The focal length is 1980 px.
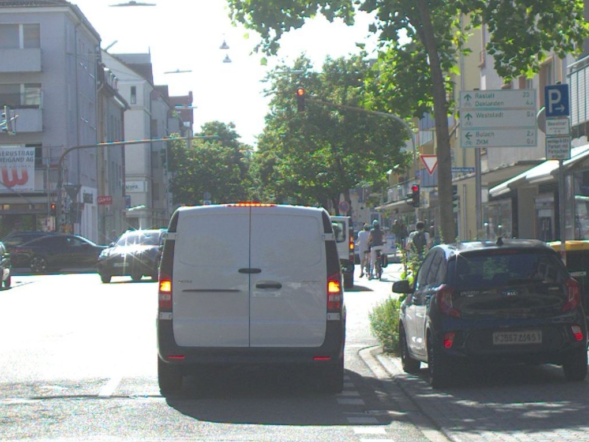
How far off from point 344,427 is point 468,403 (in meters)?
2.63

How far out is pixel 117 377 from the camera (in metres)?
21.7

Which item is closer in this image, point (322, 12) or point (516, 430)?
point (516, 430)

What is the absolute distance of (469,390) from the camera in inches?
796

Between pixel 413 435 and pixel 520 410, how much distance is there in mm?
2207

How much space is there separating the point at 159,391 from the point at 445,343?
2958 mm

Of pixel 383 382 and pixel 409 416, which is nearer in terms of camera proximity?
pixel 409 416

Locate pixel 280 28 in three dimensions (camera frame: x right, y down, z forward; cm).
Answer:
(-20, -278, 2876)

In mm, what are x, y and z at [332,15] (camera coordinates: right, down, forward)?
(564, -3003, 29211)

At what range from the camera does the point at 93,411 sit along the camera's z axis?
17.9 meters

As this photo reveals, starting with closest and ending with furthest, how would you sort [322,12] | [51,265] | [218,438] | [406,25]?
[218,438] < [322,12] < [406,25] < [51,265]

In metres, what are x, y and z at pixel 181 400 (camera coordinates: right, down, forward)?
(-1.10, 1.73, 19.19)

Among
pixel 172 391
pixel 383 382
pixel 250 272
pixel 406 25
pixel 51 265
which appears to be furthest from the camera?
pixel 51 265

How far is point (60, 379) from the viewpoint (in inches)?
857

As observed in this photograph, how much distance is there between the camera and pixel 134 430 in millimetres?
16146

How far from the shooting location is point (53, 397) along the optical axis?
19.4 metres

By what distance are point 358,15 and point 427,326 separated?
789cm

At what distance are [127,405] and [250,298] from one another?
1541 millimetres

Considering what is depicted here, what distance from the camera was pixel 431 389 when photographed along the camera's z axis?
2055 centimetres

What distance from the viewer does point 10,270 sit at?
190ft

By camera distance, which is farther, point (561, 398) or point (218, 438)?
point (561, 398)

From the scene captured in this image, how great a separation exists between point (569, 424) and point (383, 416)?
1.99 metres

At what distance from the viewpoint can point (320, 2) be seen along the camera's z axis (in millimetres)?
29526
